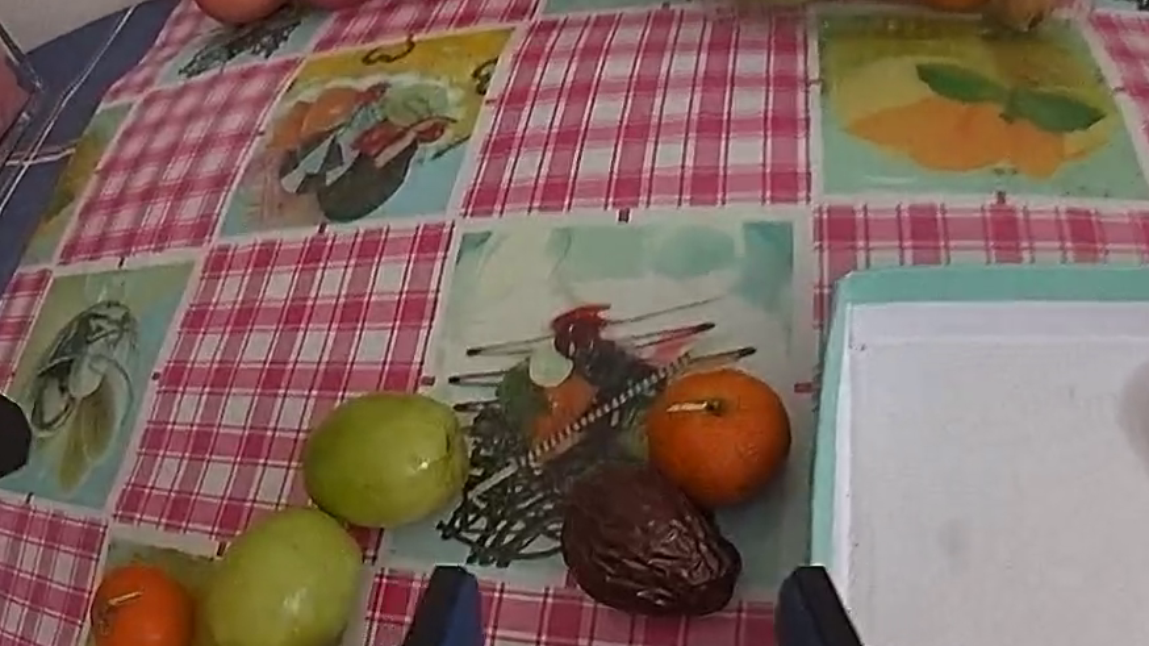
Q1. Estimate the distance that separates the dark wrinkled fruit at (643, 547) and the green fruit at (388, 453).
1) 7.2 cm 2) 14.4 cm
A1. 1

Q2. What's the actual width across the dark wrinkled fruit at (643, 547)?
1) 2.9 cm 2) 4.4 cm 3) 6.7 cm 4) 10.2 cm
A2. 2

Q3. From this vantage point, how far off is the green fruit at (388, 453)?
1) 9.4 cm 2) 20.2 cm
A3. 2

